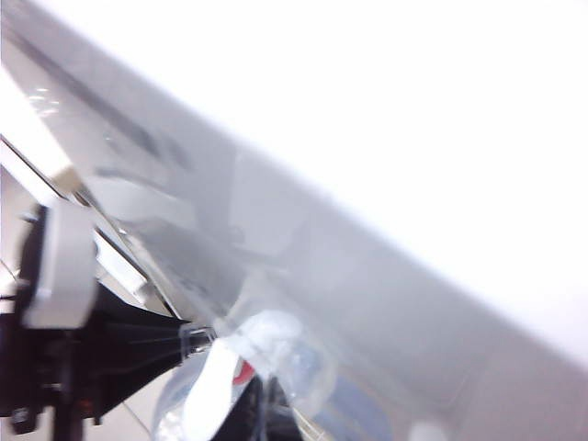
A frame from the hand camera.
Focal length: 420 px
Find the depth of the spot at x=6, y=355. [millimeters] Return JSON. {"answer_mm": 216}
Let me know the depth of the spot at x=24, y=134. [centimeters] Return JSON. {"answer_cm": 32.4}
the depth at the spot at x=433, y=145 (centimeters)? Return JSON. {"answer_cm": 5.0}
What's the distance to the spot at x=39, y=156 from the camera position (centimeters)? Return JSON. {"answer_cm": 31.2}
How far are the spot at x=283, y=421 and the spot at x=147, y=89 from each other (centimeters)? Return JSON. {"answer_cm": 6.5}
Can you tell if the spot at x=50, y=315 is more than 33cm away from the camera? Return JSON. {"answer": false}
